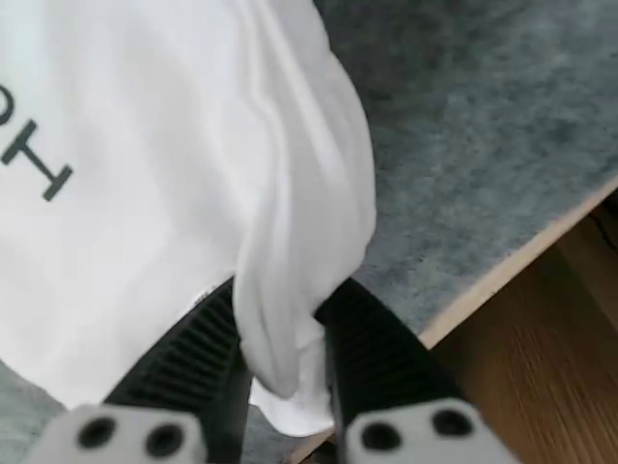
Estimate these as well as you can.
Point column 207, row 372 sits 4in from the camera.
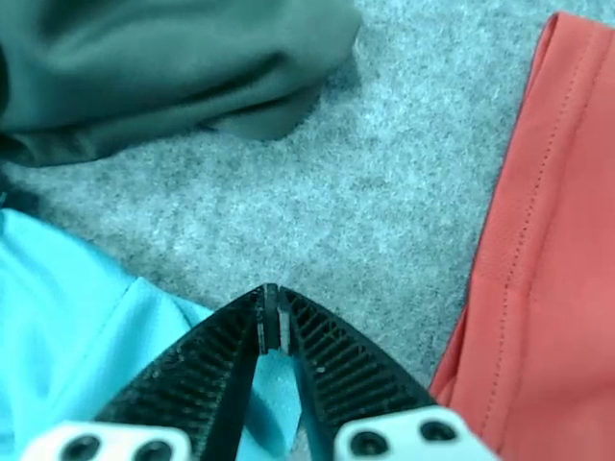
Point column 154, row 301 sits 5in from the camera.
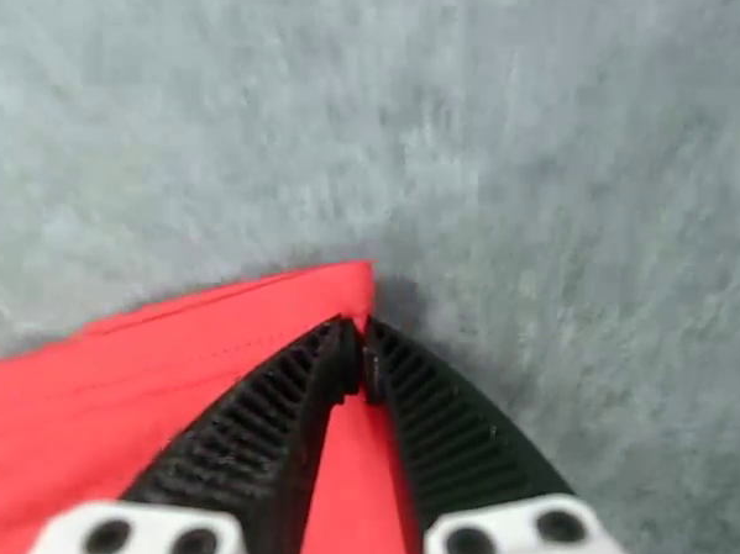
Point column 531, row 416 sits 5in from the camera.
